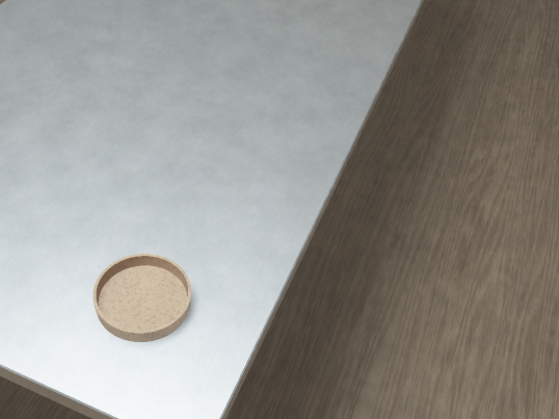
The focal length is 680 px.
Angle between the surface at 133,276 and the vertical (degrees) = 90
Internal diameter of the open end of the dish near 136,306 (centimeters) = 11.4
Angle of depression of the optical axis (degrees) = 46
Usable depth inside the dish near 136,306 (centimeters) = 1.9
